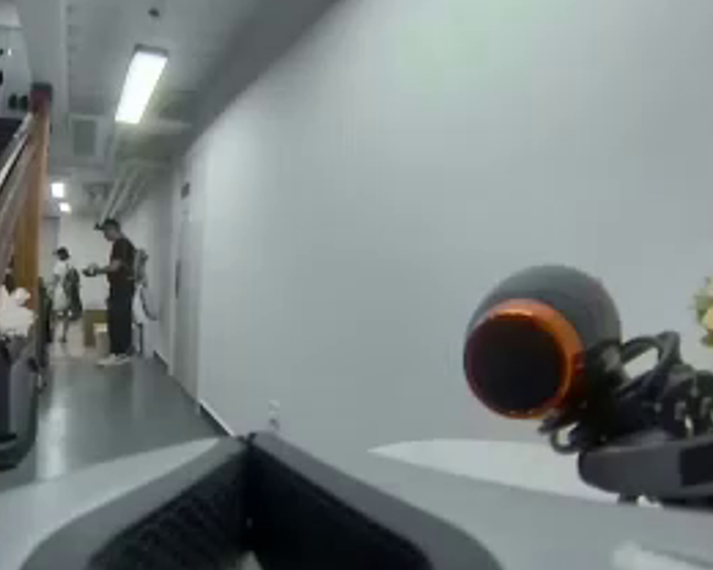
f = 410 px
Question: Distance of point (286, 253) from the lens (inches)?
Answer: About 71.9 inches

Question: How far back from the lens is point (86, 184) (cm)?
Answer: About 325.1 centimetres

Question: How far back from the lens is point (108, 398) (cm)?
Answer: About 261.0 centimetres

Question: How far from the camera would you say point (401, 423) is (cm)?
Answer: About 121.6 centimetres

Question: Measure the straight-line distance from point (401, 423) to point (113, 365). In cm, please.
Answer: About 314.3 centimetres

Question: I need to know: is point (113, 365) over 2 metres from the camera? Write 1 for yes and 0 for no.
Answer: 1

